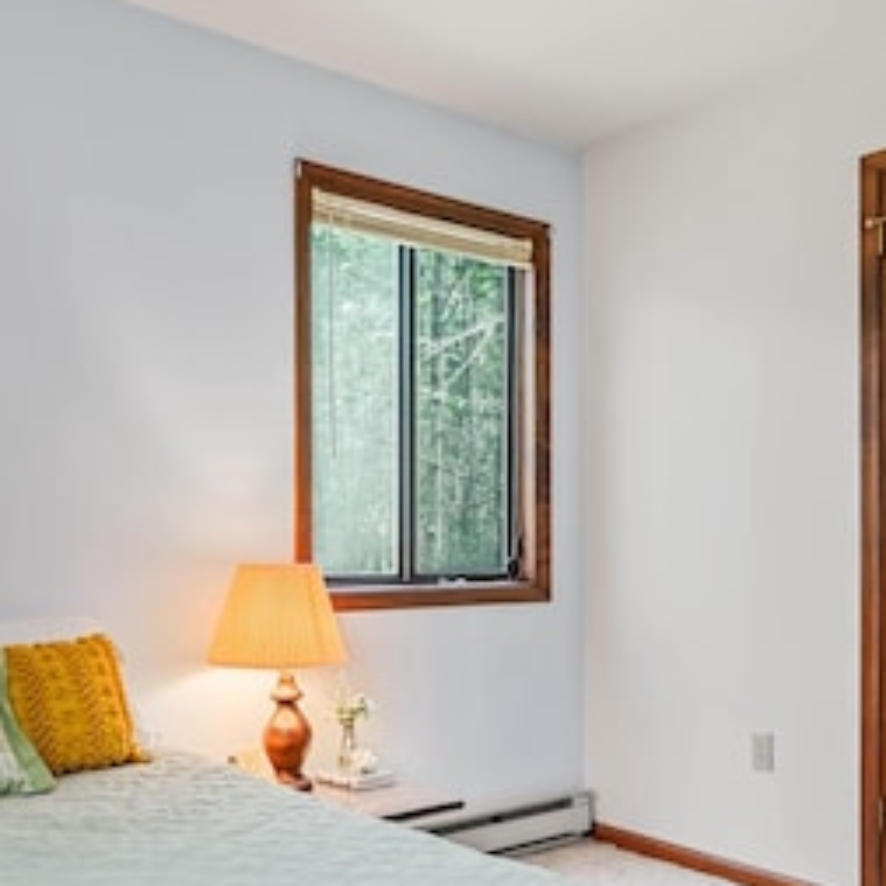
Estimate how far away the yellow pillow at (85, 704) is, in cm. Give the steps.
Edges: (53, 640), (91, 770)
True size: about 28.4 cm
Size in pixels = sqrt((91 - 53)^2 + (770 - 640)^2) = 135 px
Focal length: about 1090 px
Distance = focal length * true size / size in pixels = 1090 * 28.4 / 135 = 229.3 cm
